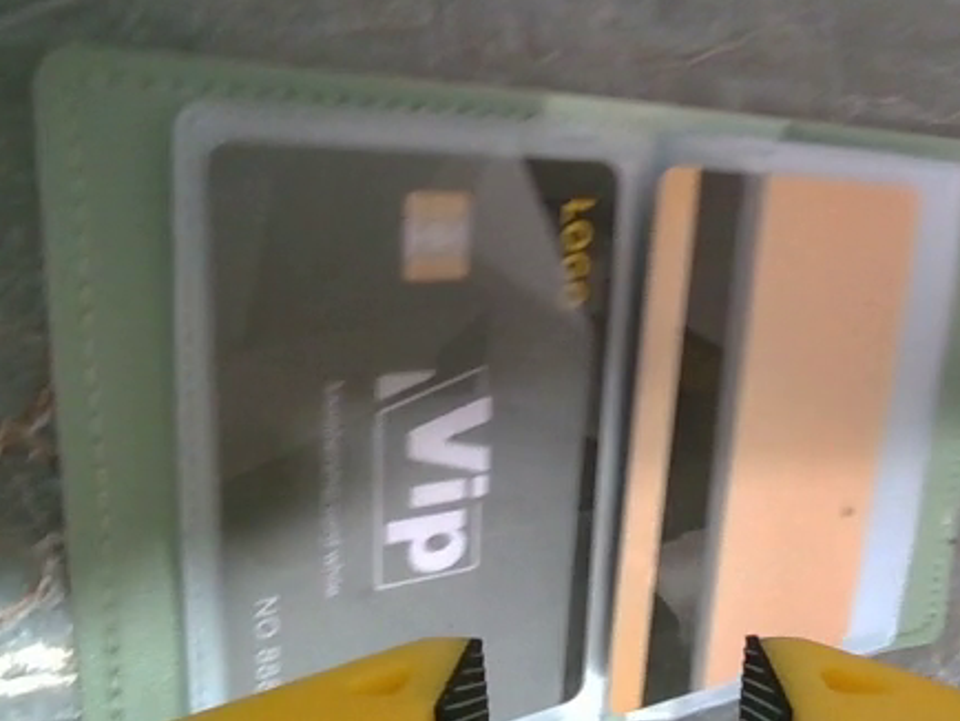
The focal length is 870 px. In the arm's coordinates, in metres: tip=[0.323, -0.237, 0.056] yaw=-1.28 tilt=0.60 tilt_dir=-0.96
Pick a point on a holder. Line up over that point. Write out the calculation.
Holder: pixel (116, 396)
Going straight down, the gripper lands at: (460, 532)
Gap right in the picture: about -0.041 m
Gap up in the picture: about 0.028 m
Picture right, in the arm's axes = (cos(yaw), sin(yaw)) = (cos(-1.28), sin(-1.28)) = (0.287, -0.958)
Picture up, in the arm's axes = (-sin(yaw), cos(yaw)) = (0.958, 0.287)
Move = gap right * picture right + gap up * picture up = -0.041 * (0.287, -0.958) + 0.028 * (0.958, 0.287) = (0.015, 0.047) m
Goal = tip + move = (0.323, -0.237) + (0.015, 0.047) = (0.338, -0.190) m
Length of the move = sqrt(0.015^2 + 0.047^2) = 0.049 m
Already lined up (within 0.02 m)? 0.049 >= 0.02, so no
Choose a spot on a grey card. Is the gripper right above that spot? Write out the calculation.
Grey card: pixel (392, 465)
Going straight down, the gripper lands at: (460, 532)
Gap right in the picture: about -0.009 m
Gap up in the picture: about 0.012 m
Picture right, in the arm's axes = (cos(yaw), sin(yaw)) = (cos(-1.28), sin(-1.28)) = (0.287, -0.958)
Picture up, in the arm's axes = (-sin(yaw), cos(yaw)) = (0.958, 0.287)
Move = gap right * picture right + gap up * picture up = -0.009 * (0.287, -0.958) + 0.012 * (0.958, 0.287) = (0.009, 0.012) m
Goal = tip + move = (0.323, -0.237) + (0.009, 0.012) = (0.332, -0.225) m
Length of the move = sqrt(0.009^2 + 0.012^2) = 0.015 m
Lined up (within 0.02 m)? 0.015 < 0.02, so yes
